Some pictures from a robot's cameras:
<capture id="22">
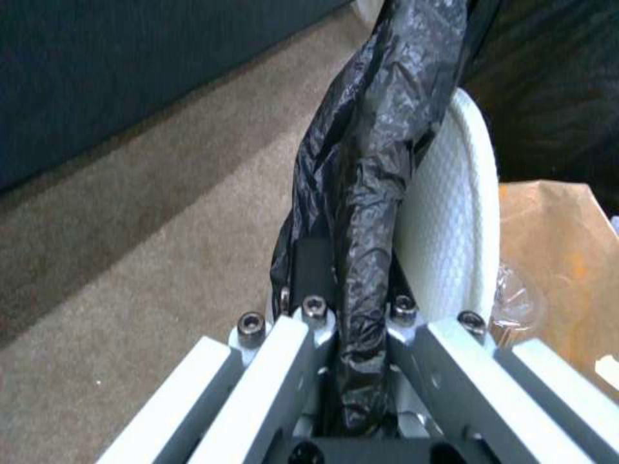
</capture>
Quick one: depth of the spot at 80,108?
241 mm
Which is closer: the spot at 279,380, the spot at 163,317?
the spot at 279,380
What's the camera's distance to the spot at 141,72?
265 mm
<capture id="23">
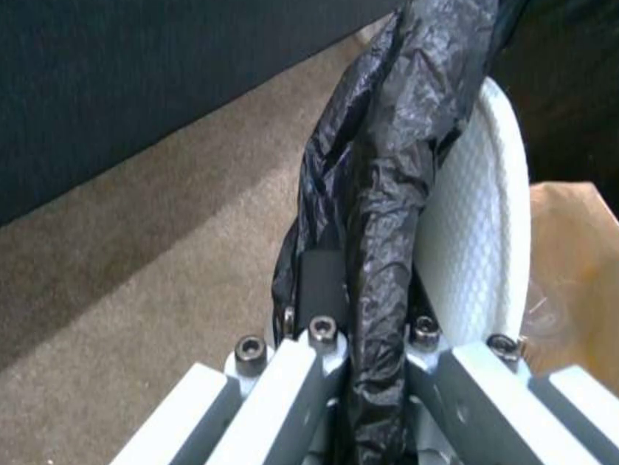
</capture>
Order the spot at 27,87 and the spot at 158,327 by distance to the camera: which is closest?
the spot at 27,87
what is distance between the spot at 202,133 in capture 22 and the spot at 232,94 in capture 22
93 mm
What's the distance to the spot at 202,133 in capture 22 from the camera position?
544 mm
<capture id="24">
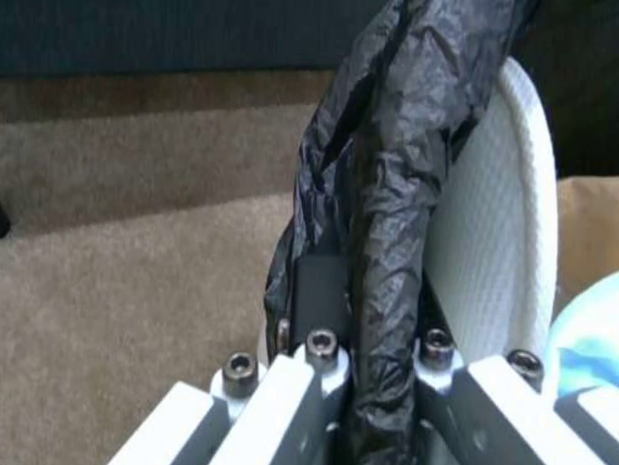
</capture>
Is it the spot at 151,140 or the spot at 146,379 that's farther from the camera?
the spot at 151,140
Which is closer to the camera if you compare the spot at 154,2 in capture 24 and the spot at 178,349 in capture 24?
the spot at 154,2 in capture 24
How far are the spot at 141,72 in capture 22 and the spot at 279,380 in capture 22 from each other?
267 mm
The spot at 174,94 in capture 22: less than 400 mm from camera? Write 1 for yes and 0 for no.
1
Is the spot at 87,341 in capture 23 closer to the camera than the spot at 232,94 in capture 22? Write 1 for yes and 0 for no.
1
